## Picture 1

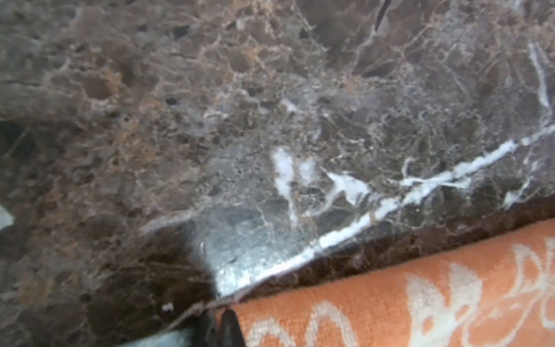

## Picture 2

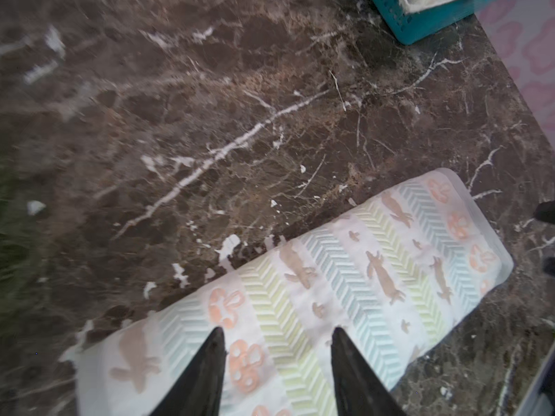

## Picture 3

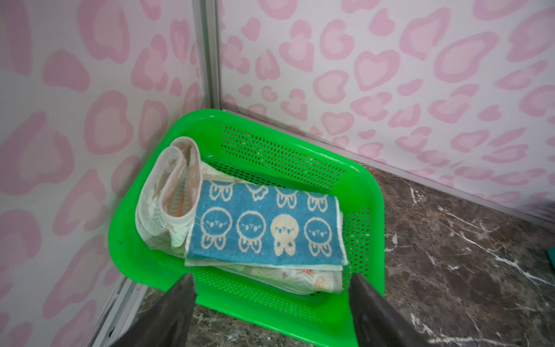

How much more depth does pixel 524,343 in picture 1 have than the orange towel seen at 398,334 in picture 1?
Just about 7.4cm.
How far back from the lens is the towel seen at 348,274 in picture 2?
The depth is 20.0cm.
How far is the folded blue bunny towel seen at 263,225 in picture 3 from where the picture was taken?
I'd estimate 33.7cm.
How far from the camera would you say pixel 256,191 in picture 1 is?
It's 9.8cm away.
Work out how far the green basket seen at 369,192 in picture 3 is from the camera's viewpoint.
Looks like 34.6cm.
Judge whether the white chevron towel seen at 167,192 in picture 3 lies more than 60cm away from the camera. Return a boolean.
False
